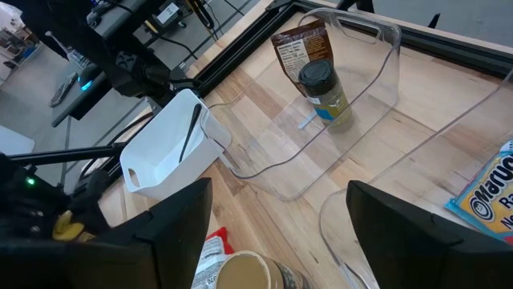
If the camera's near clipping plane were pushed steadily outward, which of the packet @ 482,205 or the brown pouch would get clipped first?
the packet
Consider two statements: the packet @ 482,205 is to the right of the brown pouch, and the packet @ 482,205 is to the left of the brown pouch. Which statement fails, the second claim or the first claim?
the second claim
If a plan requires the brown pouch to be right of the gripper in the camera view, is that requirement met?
yes
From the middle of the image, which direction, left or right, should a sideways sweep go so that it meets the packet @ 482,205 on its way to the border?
right
